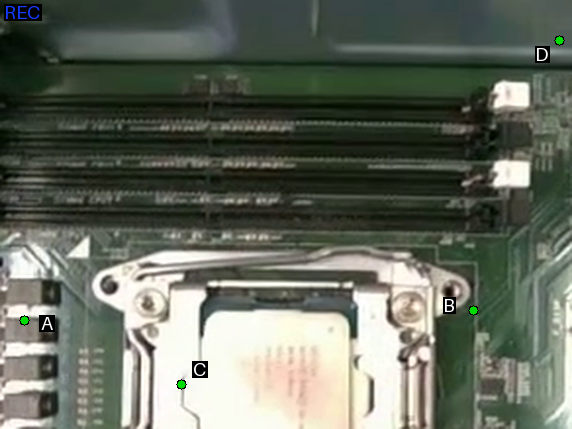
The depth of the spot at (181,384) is 8.0 inches.
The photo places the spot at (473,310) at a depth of 8.3 inches.
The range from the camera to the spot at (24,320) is 8.2 inches.
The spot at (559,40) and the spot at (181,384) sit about 5.3 inches from each other.
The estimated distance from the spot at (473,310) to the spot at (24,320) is 4.8 inches.
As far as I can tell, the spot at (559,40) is 8.2 inches from the camera.
